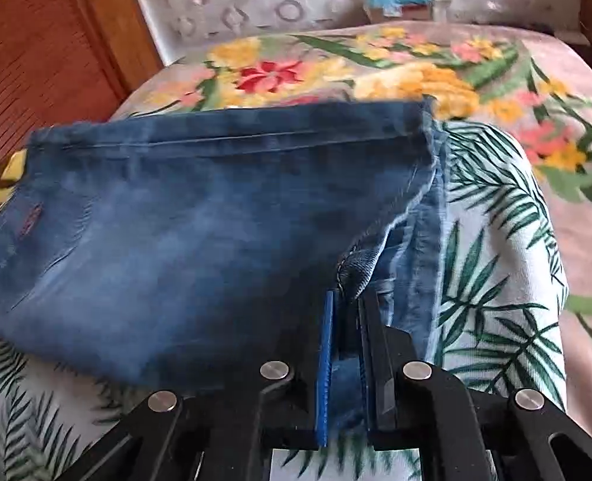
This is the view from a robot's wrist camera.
- range to the point at 458,69: 79 centimetres
- range to the pants @ 199,231: 26 centimetres
- range to the point at 229,59: 110 centimetres
- range to the point at 460,223: 22 centimetres
- range to the point at 36,269: 27 centimetres
